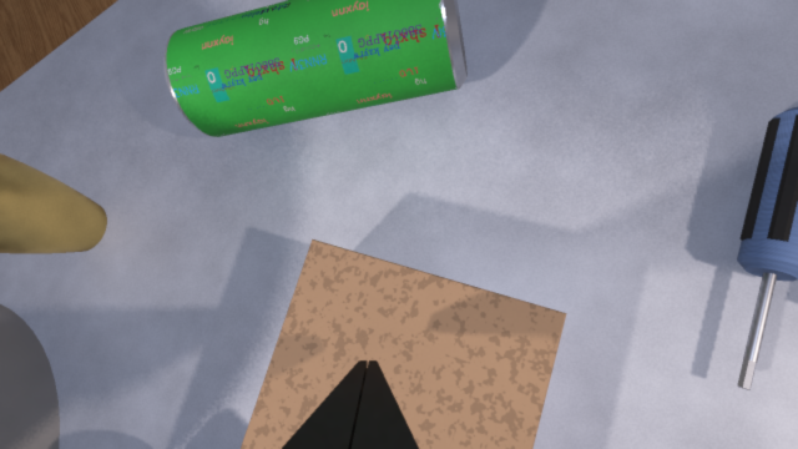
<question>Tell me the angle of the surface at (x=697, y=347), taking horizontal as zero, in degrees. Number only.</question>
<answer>0</answer>
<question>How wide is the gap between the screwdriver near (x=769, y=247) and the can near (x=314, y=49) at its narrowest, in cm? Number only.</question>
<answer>11.8</answer>
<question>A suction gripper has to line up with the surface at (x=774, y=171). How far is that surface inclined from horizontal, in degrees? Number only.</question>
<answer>53</answer>
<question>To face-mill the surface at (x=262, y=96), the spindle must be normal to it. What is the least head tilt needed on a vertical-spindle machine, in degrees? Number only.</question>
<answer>60</answer>
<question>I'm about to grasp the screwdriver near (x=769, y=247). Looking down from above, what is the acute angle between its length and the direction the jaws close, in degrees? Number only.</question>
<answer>69</answer>
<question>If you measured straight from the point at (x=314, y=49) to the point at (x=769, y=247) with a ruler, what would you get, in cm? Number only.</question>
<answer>18.6</answer>
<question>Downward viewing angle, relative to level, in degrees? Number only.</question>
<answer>70</answer>
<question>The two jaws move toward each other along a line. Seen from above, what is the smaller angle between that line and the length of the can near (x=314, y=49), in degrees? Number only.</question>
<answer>4</answer>
